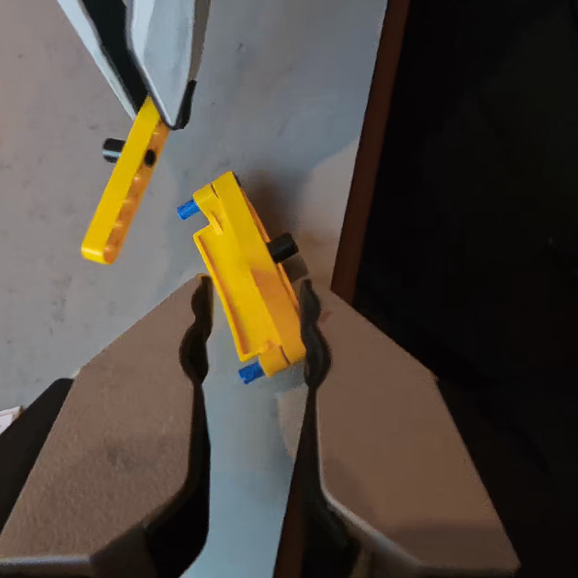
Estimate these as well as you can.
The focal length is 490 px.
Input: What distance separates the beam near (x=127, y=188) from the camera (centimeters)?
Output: 15
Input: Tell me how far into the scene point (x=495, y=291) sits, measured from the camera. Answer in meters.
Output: 0.23
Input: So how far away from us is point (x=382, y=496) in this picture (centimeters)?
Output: 7
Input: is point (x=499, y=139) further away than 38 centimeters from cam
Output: No
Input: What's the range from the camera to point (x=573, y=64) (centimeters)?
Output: 24
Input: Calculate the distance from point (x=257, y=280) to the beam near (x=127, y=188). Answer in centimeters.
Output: 5
